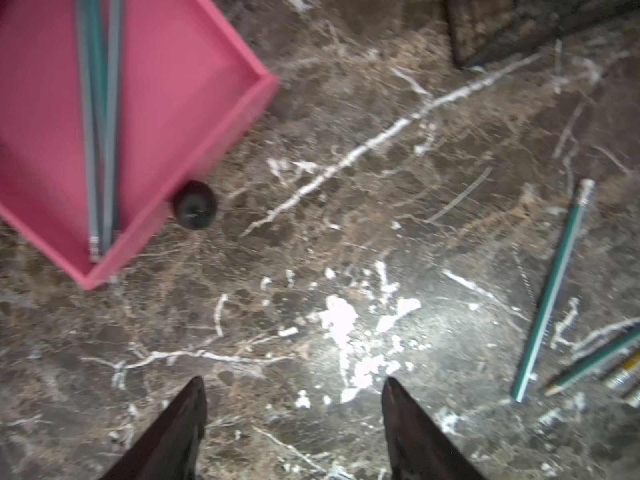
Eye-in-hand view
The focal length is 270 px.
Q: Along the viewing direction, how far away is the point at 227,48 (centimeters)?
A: approx. 16 centimeters
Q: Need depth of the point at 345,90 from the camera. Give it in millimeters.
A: approx. 232 millimeters
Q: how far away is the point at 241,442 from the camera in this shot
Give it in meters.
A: approx. 0.28 meters
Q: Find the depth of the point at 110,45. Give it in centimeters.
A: approx. 16 centimeters
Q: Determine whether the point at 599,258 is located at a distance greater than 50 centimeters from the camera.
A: no
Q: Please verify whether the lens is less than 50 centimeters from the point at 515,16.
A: yes
